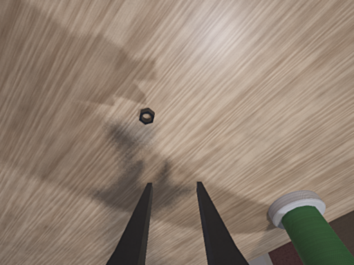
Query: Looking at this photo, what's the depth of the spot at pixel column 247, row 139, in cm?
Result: 25.8 cm
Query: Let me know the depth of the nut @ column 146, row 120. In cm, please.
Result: 22.5 cm
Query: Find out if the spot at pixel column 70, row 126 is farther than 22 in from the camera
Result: Nope
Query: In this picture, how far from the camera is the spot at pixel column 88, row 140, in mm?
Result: 241 mm
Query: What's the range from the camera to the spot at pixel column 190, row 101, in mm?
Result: 220 mm
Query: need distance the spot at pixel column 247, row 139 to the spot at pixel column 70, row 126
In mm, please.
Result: 219 mm
